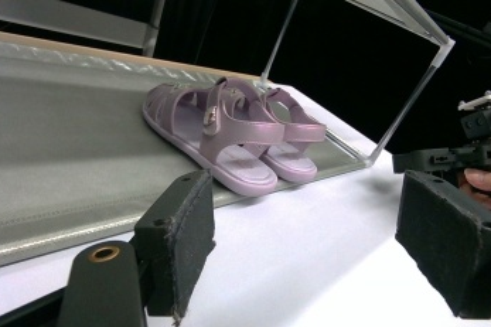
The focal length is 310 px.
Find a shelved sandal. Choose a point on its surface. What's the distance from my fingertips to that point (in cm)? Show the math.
Where the fingertips would meet: at (307, 187), depth ≈ 11.2 cm
Shelved sandal: at (188, 113), depth ≈ 32.2 cm
Ahead = object depth - fingertip depth = 32.2 - 11.2 = 21.0 cm
Right of the fingertips ≈ -10.5 cm
Down from the fingertips ≈ -6.5 cm
Distance = √(ahead² + right² + down²) = √(21.0² + (-10.5)² + (-6.5)²) = 24.4 cm
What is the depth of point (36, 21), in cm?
148.4
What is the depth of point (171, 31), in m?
1.857
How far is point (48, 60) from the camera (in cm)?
31.7
